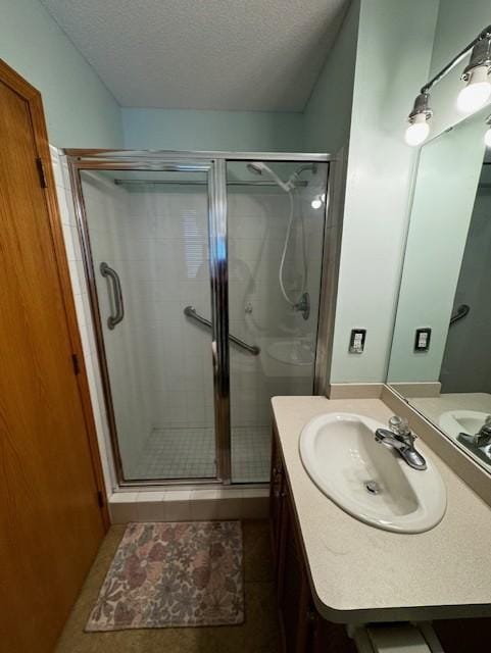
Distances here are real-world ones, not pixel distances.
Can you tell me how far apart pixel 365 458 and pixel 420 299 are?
70 centimetres

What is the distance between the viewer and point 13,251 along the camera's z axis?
0.86 metres

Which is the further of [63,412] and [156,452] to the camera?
[156,452]

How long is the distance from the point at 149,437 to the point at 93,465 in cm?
73

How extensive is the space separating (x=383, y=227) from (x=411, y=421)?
0.84 metres

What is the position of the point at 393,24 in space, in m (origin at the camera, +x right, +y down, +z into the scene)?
(0.56, -1.13, 0.95)

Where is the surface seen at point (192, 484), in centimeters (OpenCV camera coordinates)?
(-34, 100, 160)

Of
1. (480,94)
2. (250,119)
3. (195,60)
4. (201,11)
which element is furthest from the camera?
(250,119)

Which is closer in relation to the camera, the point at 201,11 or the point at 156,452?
the point at 201,11

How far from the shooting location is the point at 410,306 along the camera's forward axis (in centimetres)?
113

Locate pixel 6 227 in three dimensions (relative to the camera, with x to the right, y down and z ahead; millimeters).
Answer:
(-789, -329, 833)

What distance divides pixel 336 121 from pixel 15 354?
1.64 metres

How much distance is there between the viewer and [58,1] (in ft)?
3.25

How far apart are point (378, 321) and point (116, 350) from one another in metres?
1.56

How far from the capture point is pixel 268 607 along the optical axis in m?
1.16

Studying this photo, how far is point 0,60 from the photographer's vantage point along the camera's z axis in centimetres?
78

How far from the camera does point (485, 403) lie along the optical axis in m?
0.82

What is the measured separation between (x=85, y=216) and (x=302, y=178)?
3.92 feet

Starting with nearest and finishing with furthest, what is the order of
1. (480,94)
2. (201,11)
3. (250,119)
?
(480,94), (201,11), (250,119)

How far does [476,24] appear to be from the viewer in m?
0.81

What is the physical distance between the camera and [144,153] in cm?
116

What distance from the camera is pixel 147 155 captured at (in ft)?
3.83

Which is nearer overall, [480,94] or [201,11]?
[480,94]
